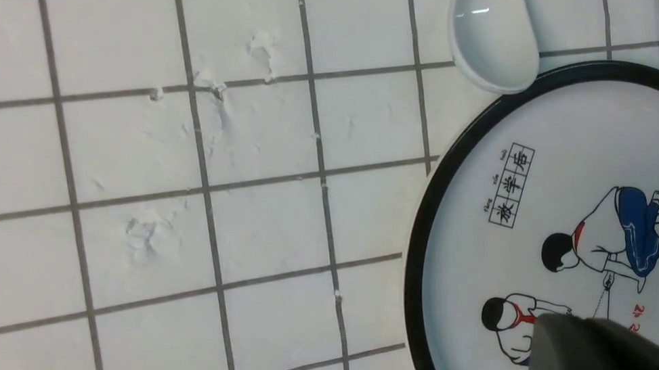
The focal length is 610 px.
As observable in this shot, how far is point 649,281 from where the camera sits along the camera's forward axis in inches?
11.59

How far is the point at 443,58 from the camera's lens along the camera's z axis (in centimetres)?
26.7

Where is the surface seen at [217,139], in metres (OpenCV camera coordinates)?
(-0.044, -0.018, 0.244)

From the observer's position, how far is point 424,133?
26.5 centimetres

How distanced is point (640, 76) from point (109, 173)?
0.23 metres

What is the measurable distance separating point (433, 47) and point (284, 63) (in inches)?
2.61

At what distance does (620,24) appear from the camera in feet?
0.94

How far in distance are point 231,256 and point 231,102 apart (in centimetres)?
6.2

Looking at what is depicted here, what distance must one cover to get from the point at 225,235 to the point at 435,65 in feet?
0.38

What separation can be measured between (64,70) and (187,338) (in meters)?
0.11

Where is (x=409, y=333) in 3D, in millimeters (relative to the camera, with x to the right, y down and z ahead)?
(33, 62, 254)

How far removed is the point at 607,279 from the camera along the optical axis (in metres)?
0.29

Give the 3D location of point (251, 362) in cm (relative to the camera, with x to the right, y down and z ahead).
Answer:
(-3.2, 7.3, 25.0)

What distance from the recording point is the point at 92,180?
234 millimetres

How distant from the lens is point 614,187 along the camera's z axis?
0.29 meters

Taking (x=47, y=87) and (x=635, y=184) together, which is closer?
(x=47, y=87)

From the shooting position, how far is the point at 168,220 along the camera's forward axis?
0.24 metres

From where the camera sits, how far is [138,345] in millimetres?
239

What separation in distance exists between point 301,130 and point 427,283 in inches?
3.35
